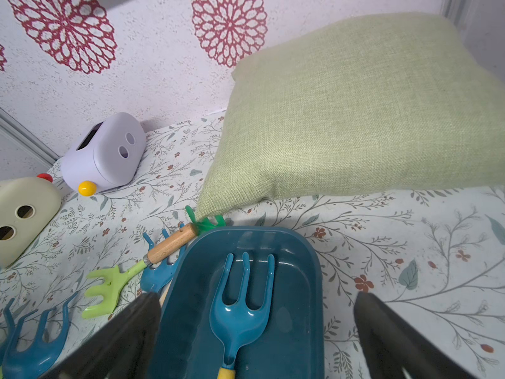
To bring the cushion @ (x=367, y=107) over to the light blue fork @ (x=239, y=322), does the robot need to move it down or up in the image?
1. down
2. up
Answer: 1. down
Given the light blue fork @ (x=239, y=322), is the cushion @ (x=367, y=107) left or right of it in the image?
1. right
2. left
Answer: 1. right
